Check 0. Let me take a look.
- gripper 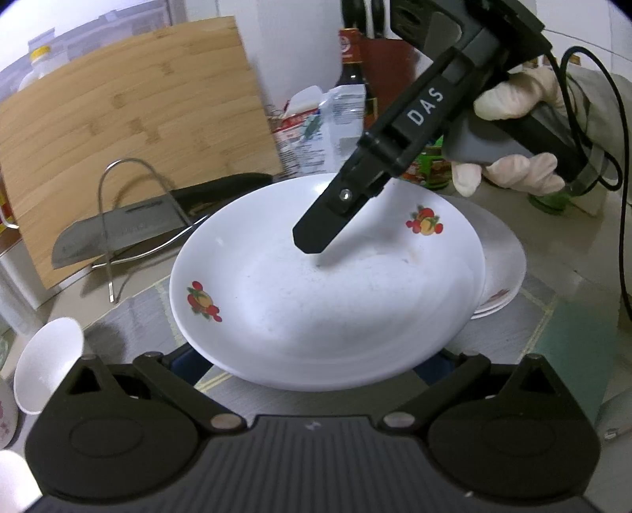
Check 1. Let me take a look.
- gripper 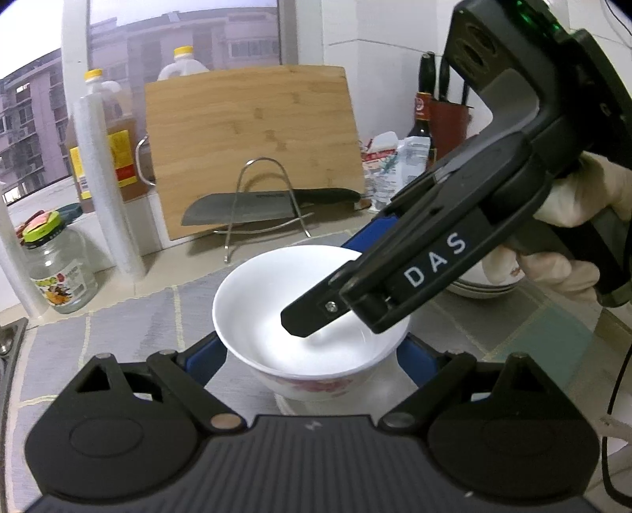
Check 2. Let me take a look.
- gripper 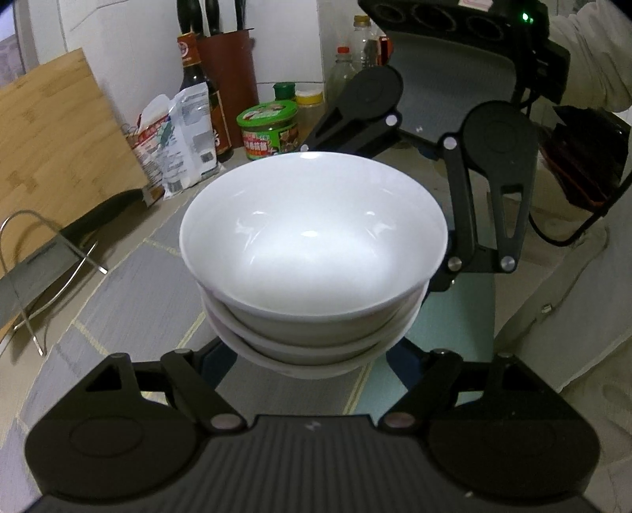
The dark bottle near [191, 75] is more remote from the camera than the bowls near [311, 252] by 21.2cm.
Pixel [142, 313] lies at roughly 26.9cm from the camera.
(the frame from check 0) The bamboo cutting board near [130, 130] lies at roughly 27.8cm from the camera.
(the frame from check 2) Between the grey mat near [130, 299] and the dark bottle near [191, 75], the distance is 35.0cm.
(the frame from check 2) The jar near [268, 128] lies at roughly 42.2cm from the camera.
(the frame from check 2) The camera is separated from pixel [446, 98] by 13.0cm.
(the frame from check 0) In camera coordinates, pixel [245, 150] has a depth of 35.5cm.
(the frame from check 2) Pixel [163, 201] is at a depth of 42.0cm.
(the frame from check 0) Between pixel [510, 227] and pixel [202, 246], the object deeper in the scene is pixel [510, 227].
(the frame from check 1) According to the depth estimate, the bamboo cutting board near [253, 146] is 42.8cm from the camera.
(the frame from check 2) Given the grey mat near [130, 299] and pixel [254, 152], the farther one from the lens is pixel [254, 152].
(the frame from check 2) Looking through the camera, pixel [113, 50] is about 29.3cm away.
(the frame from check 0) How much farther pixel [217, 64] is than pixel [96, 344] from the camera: 6.6cm.
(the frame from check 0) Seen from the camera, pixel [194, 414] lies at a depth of 6.1cm.
